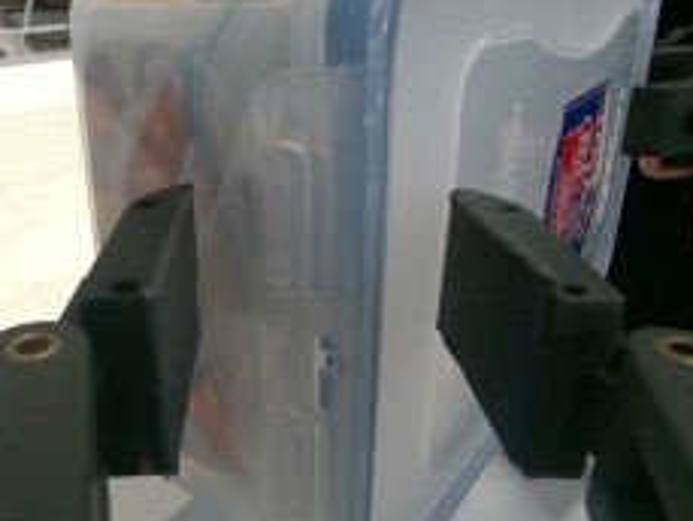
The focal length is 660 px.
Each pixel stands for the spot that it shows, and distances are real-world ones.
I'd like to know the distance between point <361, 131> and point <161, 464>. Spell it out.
Two inches.

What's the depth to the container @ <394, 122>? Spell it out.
Four inches.

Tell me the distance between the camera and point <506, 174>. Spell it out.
Seven inches.

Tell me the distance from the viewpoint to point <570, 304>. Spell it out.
Three inches.

